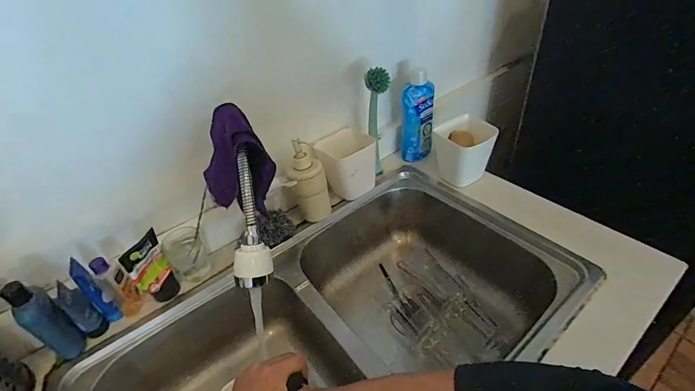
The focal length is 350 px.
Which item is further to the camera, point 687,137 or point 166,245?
point 166,245

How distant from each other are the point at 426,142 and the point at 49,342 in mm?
824

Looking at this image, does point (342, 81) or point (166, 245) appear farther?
point (342, 81)

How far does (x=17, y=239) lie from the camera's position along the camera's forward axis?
547 millimetres

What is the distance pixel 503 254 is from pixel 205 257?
0.599 metres

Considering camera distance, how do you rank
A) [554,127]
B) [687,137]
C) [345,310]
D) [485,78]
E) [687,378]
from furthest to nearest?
[485,78]
[554,127]
[345,310]
[687,378]
[687,137]

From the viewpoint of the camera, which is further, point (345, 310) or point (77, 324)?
point (345, 310)

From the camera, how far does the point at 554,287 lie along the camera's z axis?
24.38 inches

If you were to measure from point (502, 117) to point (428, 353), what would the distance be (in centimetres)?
78.7

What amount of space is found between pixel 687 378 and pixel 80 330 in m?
0.958

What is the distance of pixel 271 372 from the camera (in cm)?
37.4

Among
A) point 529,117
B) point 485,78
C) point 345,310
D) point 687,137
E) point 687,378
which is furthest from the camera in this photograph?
point 485,78

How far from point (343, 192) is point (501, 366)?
1.595ft

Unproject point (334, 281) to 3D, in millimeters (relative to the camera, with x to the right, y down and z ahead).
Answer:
(-31, 207, 835)

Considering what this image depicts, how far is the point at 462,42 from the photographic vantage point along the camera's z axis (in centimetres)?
101.0

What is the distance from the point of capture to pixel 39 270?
56.9 cm

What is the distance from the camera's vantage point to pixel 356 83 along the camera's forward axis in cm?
82.0

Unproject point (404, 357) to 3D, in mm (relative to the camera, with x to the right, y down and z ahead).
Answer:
(117, 329, 704)

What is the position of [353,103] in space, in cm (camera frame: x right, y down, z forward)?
(1.4, -22.2, 83.6)

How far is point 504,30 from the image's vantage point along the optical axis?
104.7 centimetres

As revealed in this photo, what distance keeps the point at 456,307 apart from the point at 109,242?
665mm

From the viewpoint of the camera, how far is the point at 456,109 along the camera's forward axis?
1.132m

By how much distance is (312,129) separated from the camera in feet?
2.612
